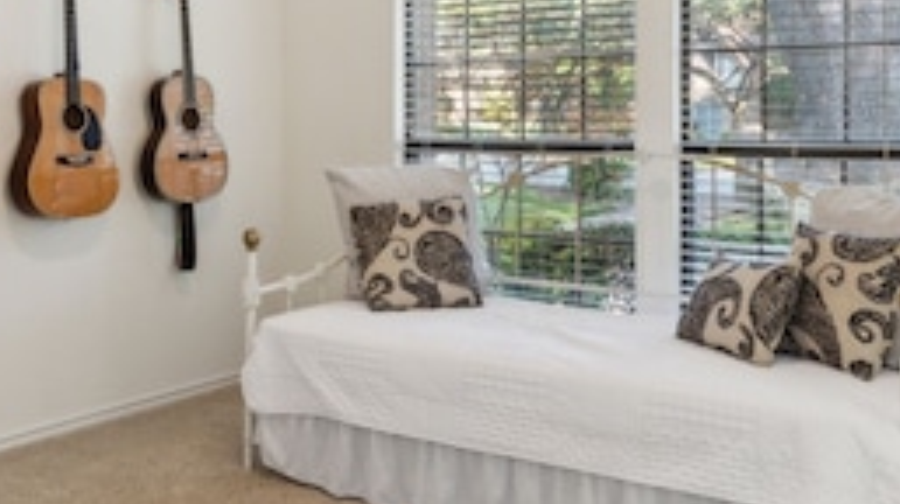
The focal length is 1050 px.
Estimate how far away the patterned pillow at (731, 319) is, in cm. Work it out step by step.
Endpoints: (680, 313), (794, 313)
Real size ≈ 29.9 cm
Size in the image = 794 − 680 = 114 px
Distance from the camera = focal length × real size ÷ size in the image = 1050 × 29.9 ÷ 114 = 275.4 cm
